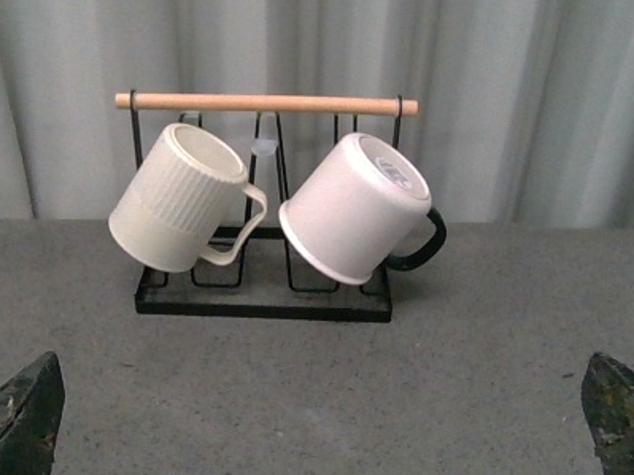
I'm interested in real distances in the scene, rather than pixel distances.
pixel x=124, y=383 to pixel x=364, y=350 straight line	0.193m
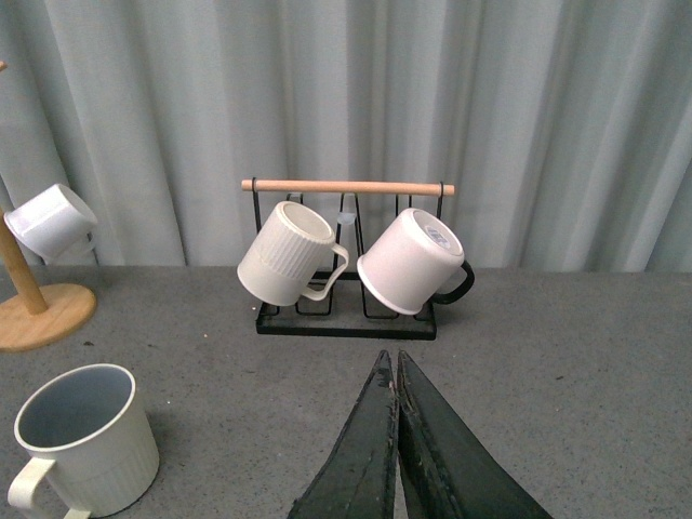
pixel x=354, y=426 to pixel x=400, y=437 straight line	0.015m
